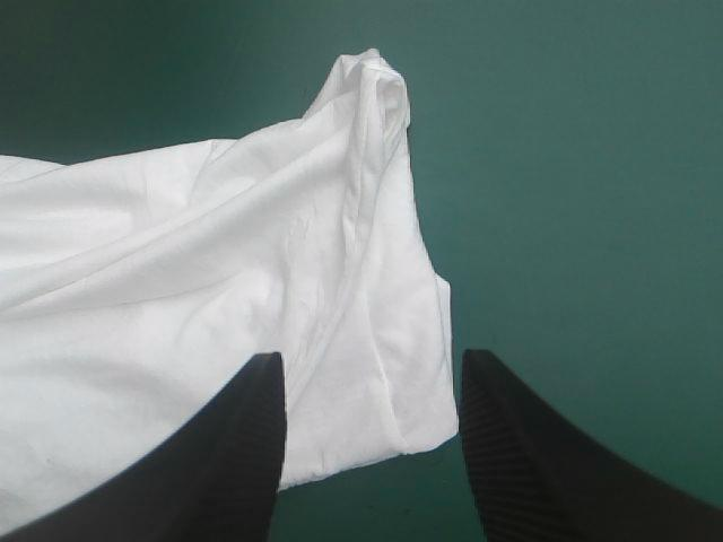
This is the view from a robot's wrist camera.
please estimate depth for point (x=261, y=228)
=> 11.8 in
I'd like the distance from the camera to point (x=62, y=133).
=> 12.3 in
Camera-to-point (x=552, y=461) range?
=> 3.0 in
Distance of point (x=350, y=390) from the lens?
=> 11.7 in
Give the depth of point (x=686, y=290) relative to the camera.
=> 11.5 in
